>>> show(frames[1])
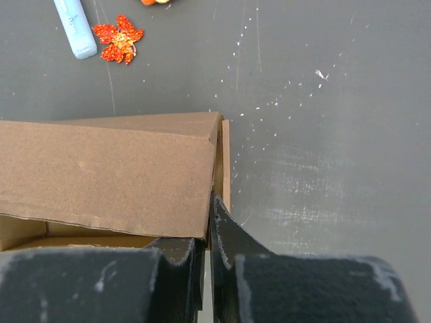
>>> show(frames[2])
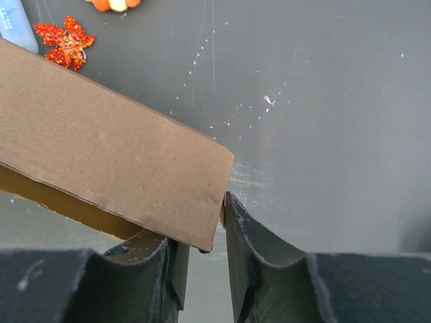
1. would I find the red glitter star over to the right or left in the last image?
Left.
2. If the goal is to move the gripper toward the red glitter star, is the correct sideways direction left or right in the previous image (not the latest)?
Left.
